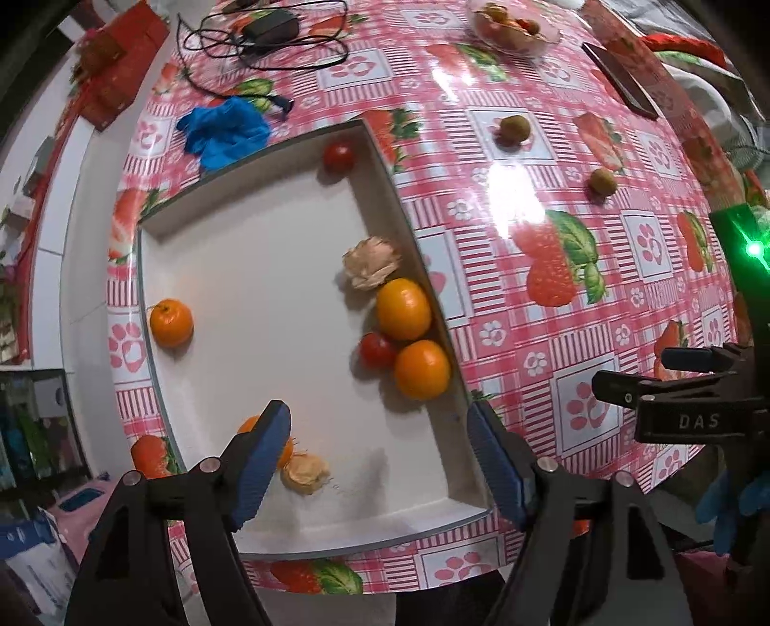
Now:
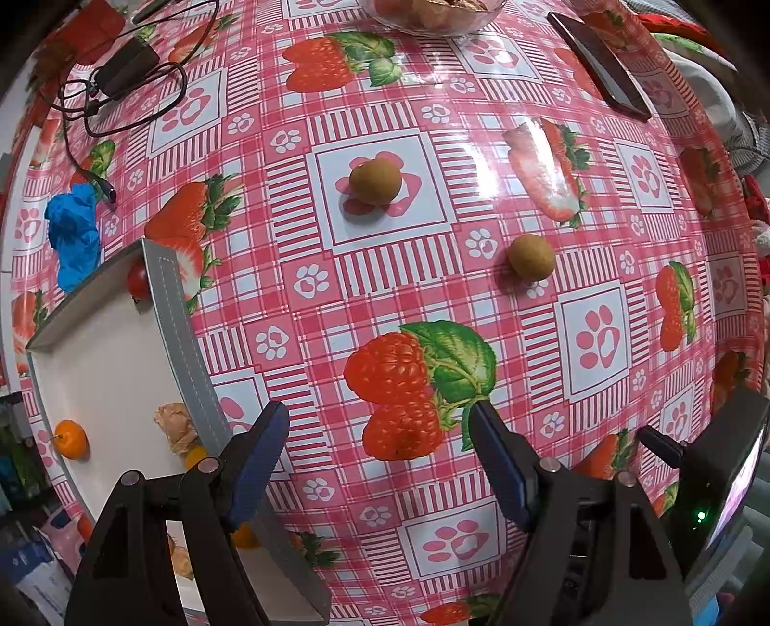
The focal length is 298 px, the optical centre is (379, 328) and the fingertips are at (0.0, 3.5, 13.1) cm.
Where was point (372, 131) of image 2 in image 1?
[501, 105]
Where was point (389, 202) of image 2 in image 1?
[520, 143]
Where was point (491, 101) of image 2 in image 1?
[561, 100]
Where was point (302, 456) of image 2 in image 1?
[482, 299]
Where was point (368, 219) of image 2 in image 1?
[510, 150]
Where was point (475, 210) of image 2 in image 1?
[566, 156]
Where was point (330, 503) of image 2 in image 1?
[501, 348]
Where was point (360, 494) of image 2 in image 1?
[524, 338]
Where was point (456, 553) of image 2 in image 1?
[590, 417]
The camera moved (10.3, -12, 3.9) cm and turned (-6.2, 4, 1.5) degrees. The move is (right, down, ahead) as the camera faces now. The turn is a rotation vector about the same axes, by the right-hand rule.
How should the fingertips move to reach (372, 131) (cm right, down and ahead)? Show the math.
In image 1: (501, 105)
Lens distortion: too large to triangulate
Depth ≈ 15.5 cm
Right of the camera ≈ -0.4 cm
Down from the camera ≈ -12.1 cm
Offset = (right, down, depth) − fingertips = (-0.4, -12.1, 15.5) − (0.0, 3.5, 13.1) = (-0.4, -15.6, 2.4) cm
Between the fingers? no
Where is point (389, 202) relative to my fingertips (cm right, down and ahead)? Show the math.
In image 1: (520, 143)
Lens distortion: too large to triangulate
Depth ≈ 14.8 cm
Right of the camera ≈ 0.5 cm
Down from the camera ≈ -6.7 cm
Offset = (right, down, depth) − fingertips = (0.5, -6.7, 14.8) − (0.0, 3.5, 13.1) = (0.5, -10.2, 1.7) cm
Between the fingers? no
